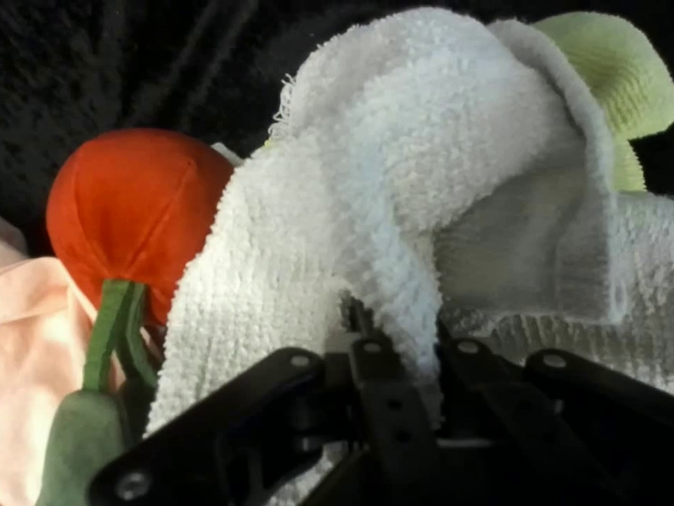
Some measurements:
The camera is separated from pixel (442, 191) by 14 cm.
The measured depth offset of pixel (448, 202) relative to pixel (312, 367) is 3 cm.
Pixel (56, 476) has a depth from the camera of 17 cm.
